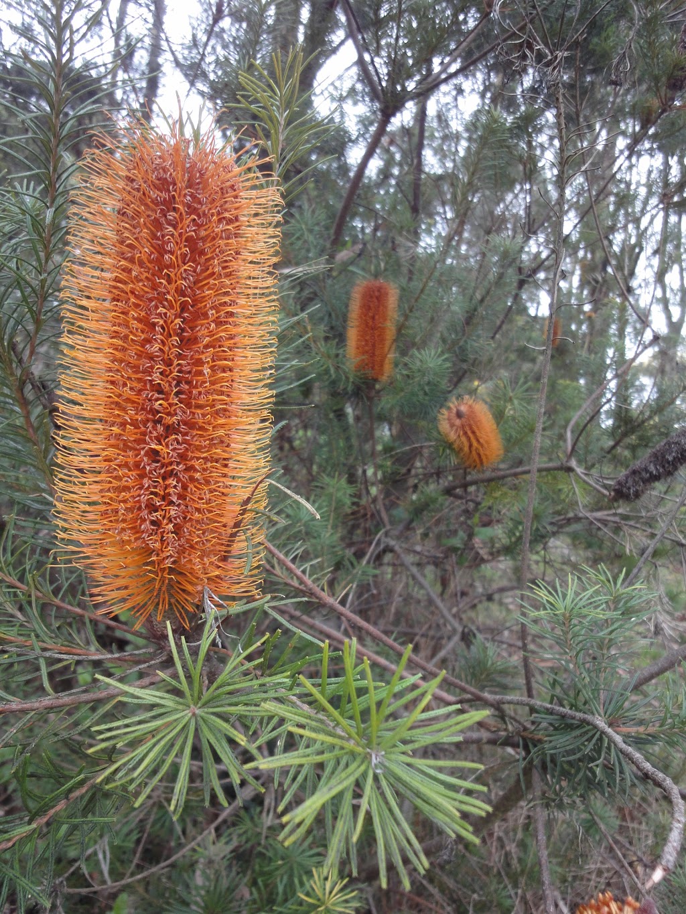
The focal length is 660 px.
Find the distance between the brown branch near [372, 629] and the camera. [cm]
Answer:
25.6
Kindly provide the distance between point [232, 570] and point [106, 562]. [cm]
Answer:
4.4
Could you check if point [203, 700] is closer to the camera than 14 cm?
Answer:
no
